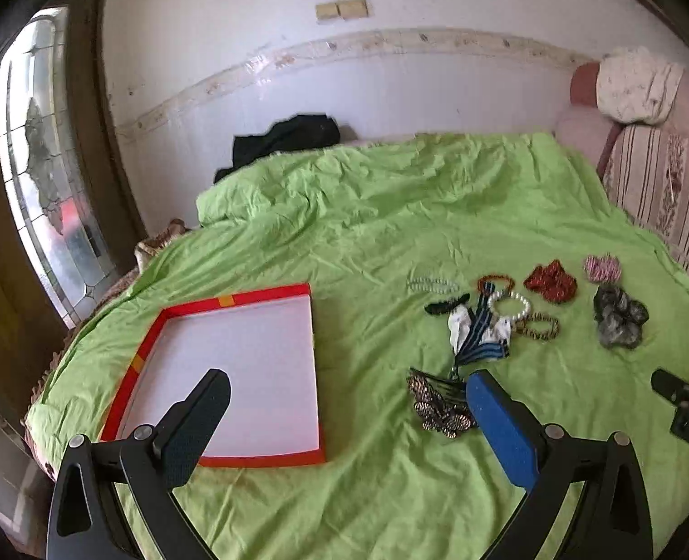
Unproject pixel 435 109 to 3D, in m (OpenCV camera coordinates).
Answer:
(0.300, -0.573, 0.770)

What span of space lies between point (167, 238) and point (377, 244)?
2.212 ft

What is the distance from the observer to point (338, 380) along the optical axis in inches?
11.37

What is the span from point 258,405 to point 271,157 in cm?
66.1

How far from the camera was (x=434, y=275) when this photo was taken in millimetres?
429

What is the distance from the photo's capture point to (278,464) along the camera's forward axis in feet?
0.667

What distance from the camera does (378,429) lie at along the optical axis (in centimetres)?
22.1

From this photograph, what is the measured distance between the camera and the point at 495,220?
547mm

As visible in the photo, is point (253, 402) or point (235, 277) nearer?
point (253, 402)

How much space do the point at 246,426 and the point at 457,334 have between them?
9.70 inches

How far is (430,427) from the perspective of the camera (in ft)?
0.720

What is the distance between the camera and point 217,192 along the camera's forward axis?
28.20 inches

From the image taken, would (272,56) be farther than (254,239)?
Yes

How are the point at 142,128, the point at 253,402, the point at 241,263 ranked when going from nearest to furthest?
1. the point at 253,402
2. the point at 241,263
3. the point at 142,128

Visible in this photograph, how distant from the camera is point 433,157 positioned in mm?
596

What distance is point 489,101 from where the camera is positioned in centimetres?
71.6

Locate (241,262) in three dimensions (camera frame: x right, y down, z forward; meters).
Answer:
(-0.217, -0.037, 0.560)

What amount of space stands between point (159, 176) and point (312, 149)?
773 mm

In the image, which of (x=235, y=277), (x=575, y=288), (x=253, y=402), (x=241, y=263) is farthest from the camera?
(x=241, y=263)

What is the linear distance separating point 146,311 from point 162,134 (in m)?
0.915

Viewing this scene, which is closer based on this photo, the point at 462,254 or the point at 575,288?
the point at 575,288

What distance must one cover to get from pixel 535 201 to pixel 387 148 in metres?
0.376

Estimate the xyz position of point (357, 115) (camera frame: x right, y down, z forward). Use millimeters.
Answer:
(42, -551, 818)
